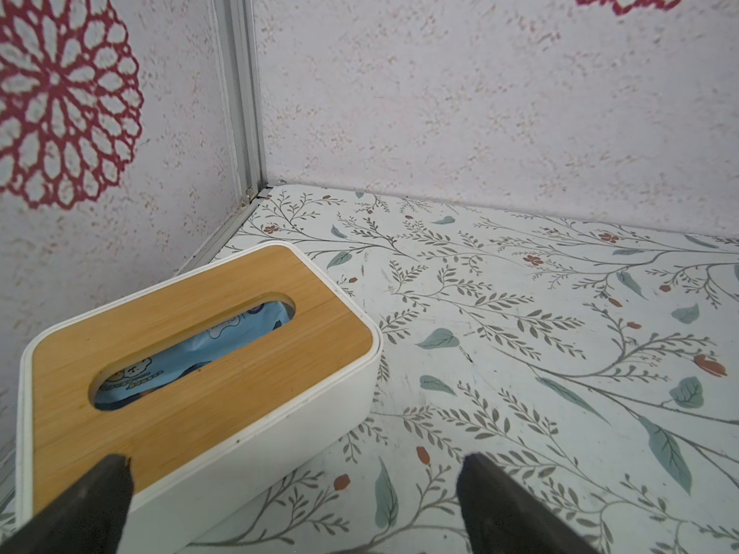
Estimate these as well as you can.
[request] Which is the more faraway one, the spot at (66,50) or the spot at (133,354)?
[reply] The spot at (66,50).
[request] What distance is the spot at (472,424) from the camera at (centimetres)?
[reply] 22.9 cm.
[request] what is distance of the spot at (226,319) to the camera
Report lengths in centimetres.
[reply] 20.0 cm.
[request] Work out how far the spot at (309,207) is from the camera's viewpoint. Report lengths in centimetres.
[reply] 42.6 cm.
